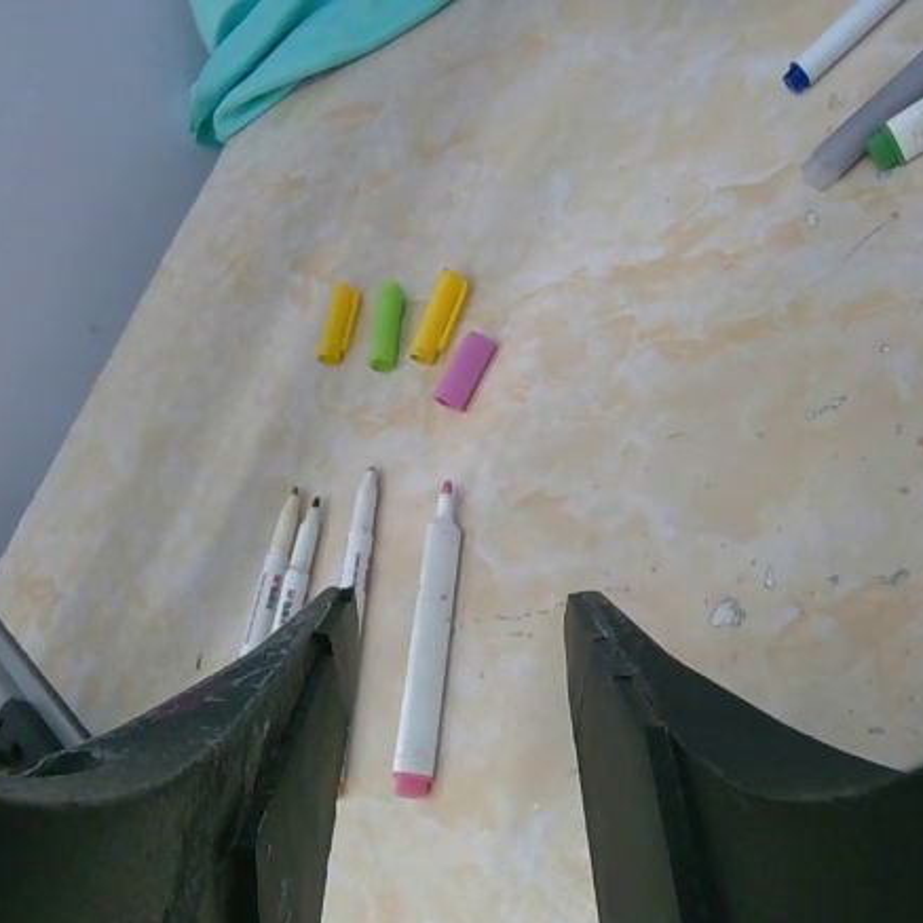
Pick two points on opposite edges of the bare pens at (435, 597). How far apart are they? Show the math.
Physical size ≈ 11.1 cm
Edge pixels: (411, 796), (450, 481)
Apparent size = √((450 - 411)² + (796 - 481)²) = 317 px
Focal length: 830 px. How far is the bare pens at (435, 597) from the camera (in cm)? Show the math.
Depth = focal length × physical size / apparent size = 830 × 11.1 / 317 = 29.1 cm
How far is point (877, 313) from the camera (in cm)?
23.2
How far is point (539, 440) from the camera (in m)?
0.294
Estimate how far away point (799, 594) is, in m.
0.215
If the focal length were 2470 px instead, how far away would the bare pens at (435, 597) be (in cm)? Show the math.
Depth = focal length × physical size / apparent size = 2470 × 11.1 / 317 = 86.5 cm
